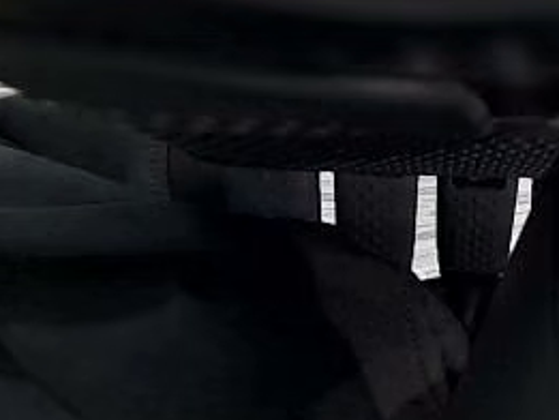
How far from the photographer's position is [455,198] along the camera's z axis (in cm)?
11.7

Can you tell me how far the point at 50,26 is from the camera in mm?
57

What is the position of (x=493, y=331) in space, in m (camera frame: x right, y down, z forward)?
(0.023, 0.013, 0.066)

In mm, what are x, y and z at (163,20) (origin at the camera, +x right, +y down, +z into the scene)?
(-8, -14, 54)

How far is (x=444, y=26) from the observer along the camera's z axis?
0.05m

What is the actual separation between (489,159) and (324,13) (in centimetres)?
4.3

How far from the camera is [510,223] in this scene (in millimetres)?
120

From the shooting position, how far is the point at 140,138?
0.16 meters

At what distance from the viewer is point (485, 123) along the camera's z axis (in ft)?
0.21

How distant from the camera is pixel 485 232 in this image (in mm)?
119

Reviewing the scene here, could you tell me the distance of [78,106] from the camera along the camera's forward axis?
2.58 inches

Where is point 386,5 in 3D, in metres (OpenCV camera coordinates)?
(0.008, -0.015, 0.048)

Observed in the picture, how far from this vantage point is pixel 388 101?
0.06m

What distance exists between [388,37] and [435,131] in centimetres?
1.8
